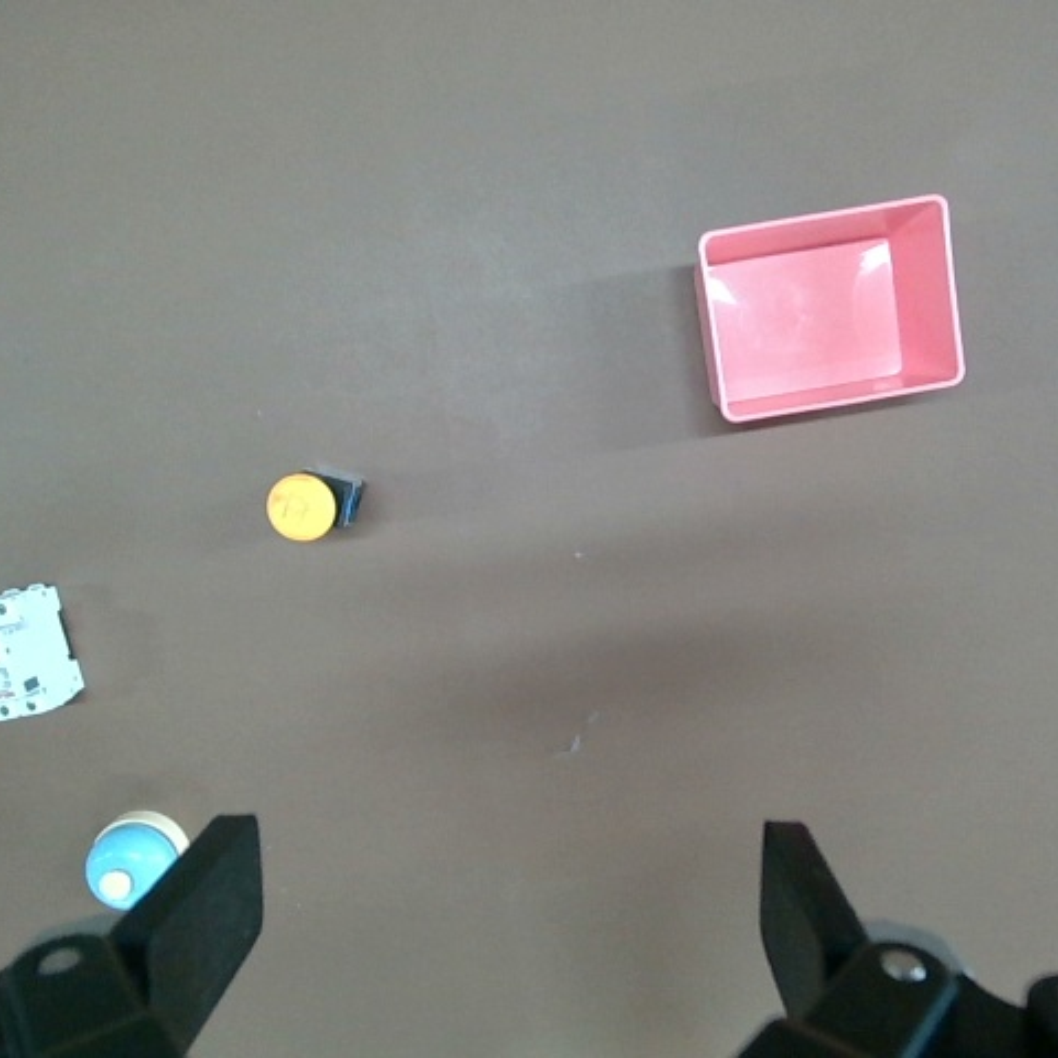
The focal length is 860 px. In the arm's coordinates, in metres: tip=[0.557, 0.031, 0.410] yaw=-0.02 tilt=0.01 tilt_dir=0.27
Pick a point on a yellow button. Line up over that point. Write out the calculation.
Yellow button: at (298, 501)
Going straight down, the gripper lands at: (549, 551)
Error right in the image: about -0.142 m
Error up in the image: about 0.042 m
Image right, in the arm's axes = (cos(yaw), sin(yaw)) = (cos(-0.02), sin(-0.02)) = (1.000, -0.020)
Image up, in the arm's axes = (-sin(yaw), cos(yaw)) = (0.020, 1.000)
Move = error right * image right + error up * image up = -0.142 * (1.000, -0.020) + 0.042 * (0.020, 1.000) = (-0.141, 0.045) m
New position = tip + move = (0.557, 0.031) + (-0.141, 0.045) = (0.416, 0.076) m
Distance to move = sqrt((-0.141)^2 + 0.045^2) = 0.148 m
Lined up before the move (within 0.02 m)? 0.148 >= 0.02, so no
